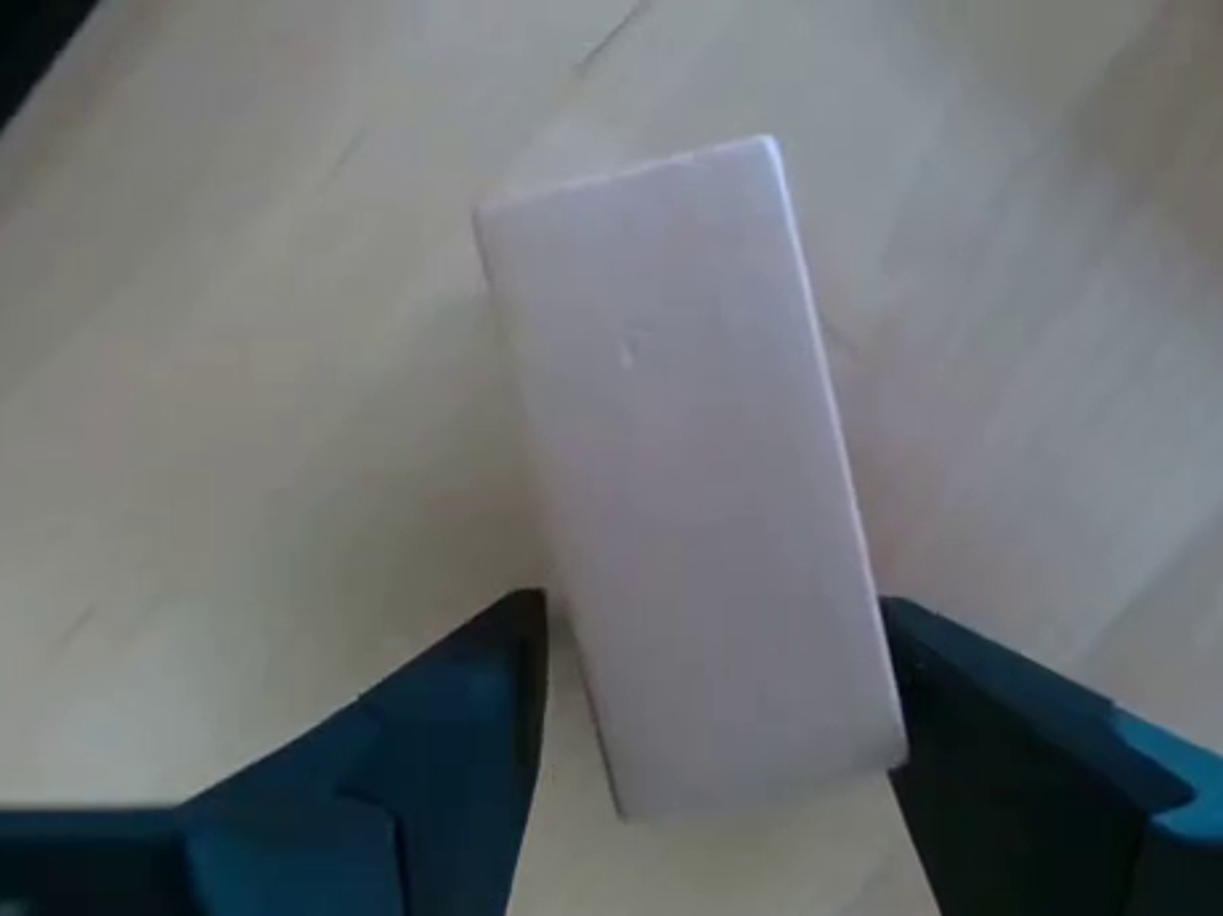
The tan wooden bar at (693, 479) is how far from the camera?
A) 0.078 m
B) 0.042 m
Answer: A
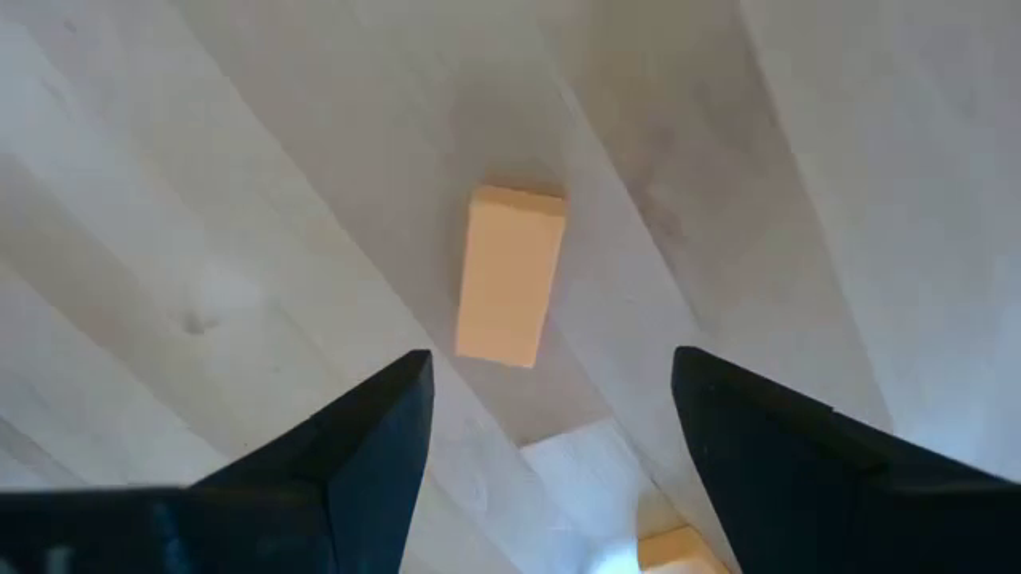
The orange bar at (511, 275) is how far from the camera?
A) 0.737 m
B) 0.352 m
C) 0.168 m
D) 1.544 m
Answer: C
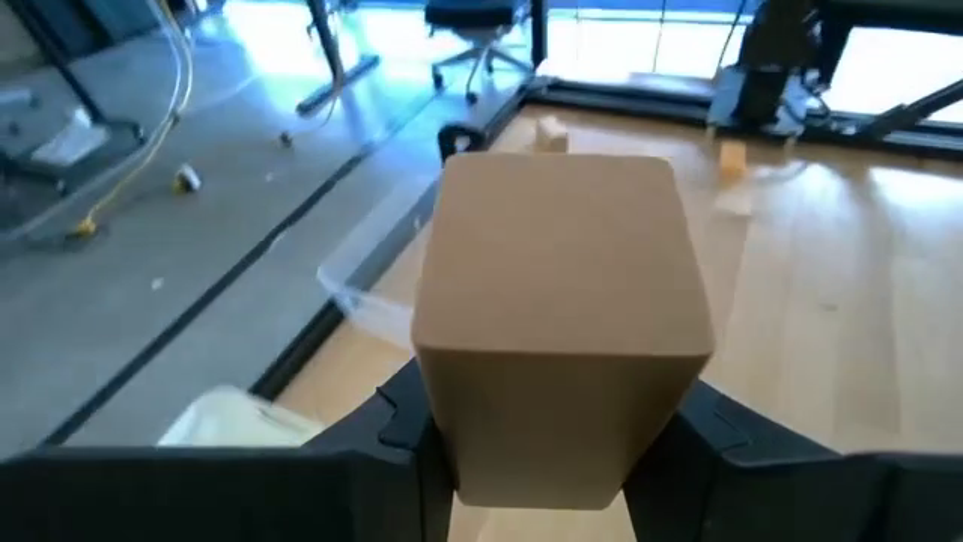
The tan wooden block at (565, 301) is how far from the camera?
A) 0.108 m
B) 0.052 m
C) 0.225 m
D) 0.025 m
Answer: B
